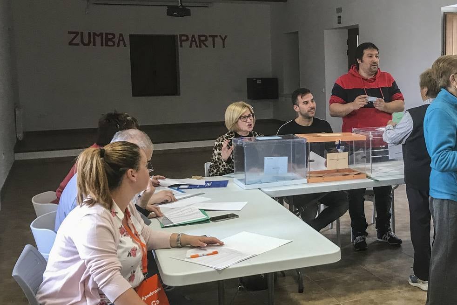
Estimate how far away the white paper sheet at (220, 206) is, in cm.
317.8
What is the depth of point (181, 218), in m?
2.869
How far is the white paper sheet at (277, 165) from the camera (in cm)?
377.3
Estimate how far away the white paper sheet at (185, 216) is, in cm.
295.7
